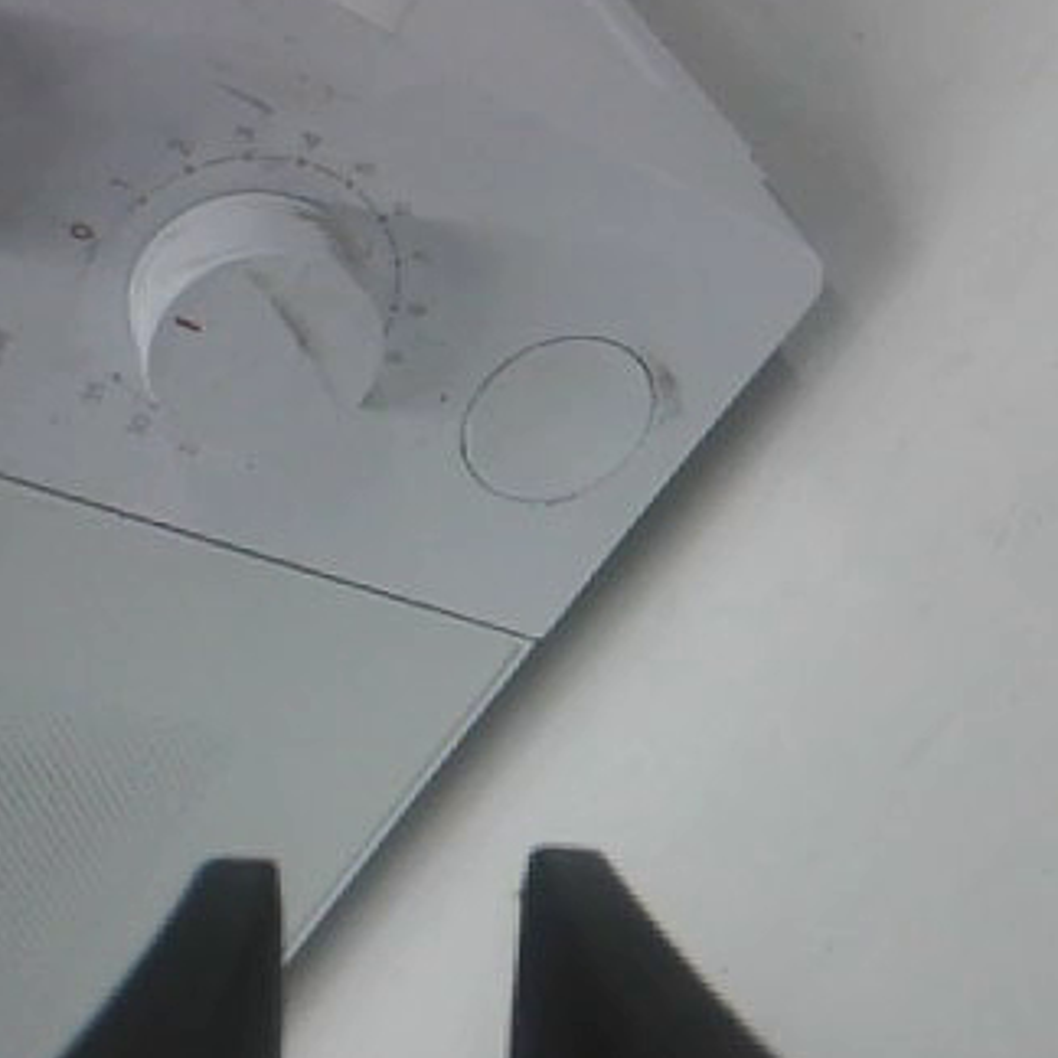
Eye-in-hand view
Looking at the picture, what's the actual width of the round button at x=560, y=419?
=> approx. 3.4cm
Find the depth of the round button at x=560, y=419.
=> approx. 27.9cm
